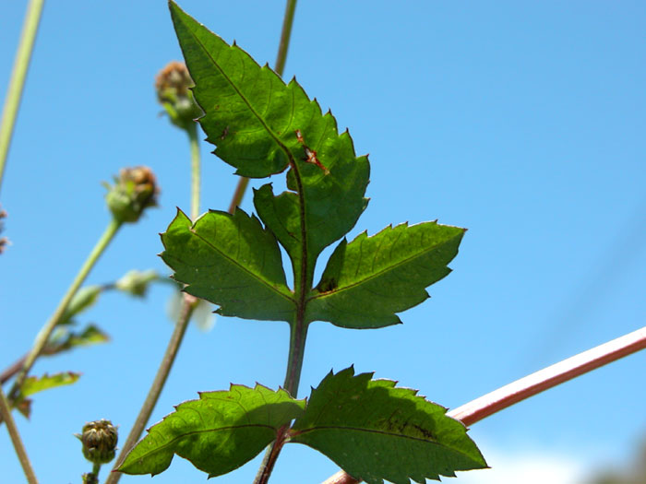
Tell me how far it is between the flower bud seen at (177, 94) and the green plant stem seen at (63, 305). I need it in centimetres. Best guess: 8.2 centimeters.
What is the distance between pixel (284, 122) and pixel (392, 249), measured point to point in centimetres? That's roughly 1.9 centimeters.
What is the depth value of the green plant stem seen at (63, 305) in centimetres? I'd estimate 23.1 centimeters.
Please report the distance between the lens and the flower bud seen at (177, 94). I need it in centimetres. It's roughly 29.3 centimeters from the lens.
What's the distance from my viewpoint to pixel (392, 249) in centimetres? Roughly 13.3 centimeters from the viewpoint.
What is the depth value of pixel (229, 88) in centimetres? Estimated at 12.8 centimeters.
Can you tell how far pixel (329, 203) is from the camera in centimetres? It's 13.3 centimeters away.
